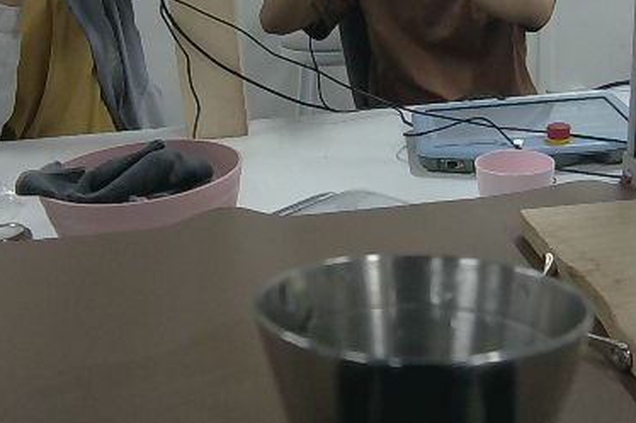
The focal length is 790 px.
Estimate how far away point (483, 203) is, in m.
0.611
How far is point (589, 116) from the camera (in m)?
1.077
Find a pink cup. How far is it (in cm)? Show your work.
Location: (504, 170)
Edge pixels: (477, 172), (553, 172)
Span in pixels = 553 - 477 = 76 px
Actual span ≈ 7.0 cm
Depth = focal length × actual span / span in pixels = 790 × 7.0 / 76 = 72.8 cm
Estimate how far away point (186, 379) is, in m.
0.411
